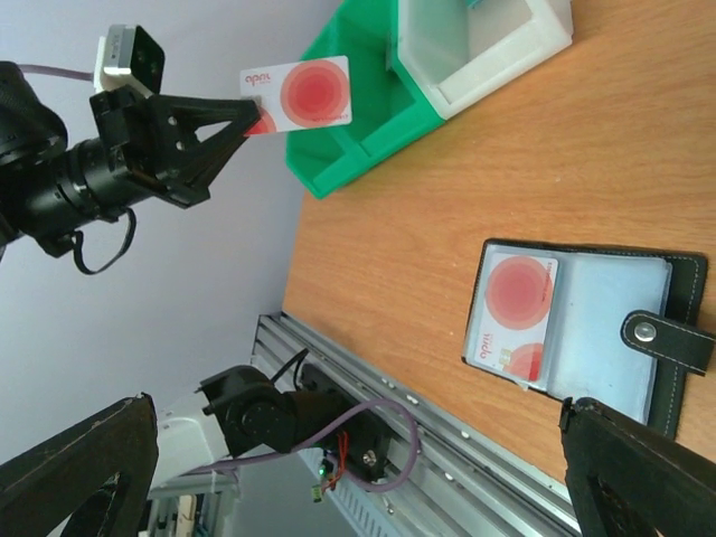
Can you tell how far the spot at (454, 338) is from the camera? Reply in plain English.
The distance from the camera to the spot at (454, 338) is 381 millimetres.
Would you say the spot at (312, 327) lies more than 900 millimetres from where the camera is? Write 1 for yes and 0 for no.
0
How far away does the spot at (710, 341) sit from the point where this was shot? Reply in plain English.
The distance from the camera to the spot at (710, 341) comes out to 213 millimetres.
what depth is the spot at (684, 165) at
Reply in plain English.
The estimated depth of the spot at (684, 165) from the camera is 247 millimetres.
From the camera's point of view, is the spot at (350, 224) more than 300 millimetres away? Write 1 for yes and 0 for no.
1
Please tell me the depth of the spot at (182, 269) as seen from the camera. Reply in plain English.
The depth of the spot at (182, 269) is 701 millimetres.
